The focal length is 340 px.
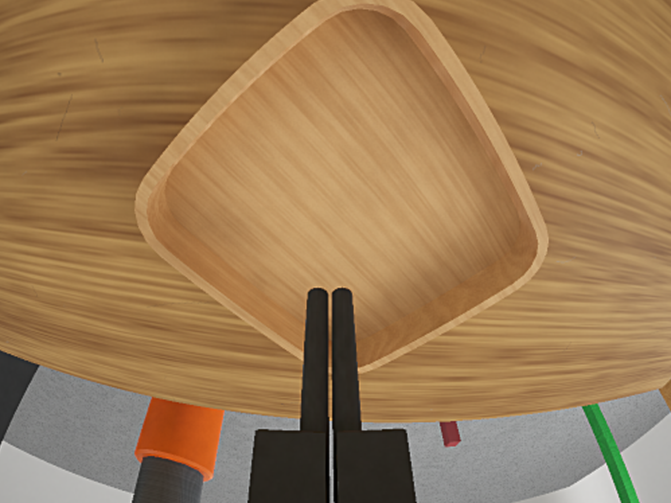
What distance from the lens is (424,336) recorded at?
158mm

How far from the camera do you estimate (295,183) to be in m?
0.132

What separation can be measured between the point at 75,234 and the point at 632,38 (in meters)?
0.287

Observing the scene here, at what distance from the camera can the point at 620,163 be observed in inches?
4.97

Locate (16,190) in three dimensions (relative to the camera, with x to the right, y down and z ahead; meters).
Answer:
(-0.173, -0.034, 0.128)

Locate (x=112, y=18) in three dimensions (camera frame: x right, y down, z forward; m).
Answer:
(-0.086, -0.089, 0.091)

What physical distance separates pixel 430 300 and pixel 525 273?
0.051 m

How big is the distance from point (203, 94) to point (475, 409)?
0.937 ft

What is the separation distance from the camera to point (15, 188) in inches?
5.01

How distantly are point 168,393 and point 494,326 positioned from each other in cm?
23.6

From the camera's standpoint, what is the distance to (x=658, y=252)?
0.520 ft

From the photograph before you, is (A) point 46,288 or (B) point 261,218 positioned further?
(A) point 46,288

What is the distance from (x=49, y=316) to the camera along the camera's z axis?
182 mm

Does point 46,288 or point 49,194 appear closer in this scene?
point 49,194

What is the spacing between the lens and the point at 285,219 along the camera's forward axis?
0.465ft

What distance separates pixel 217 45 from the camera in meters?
0.103

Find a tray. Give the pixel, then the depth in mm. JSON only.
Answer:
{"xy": [347, 183], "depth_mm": 133}
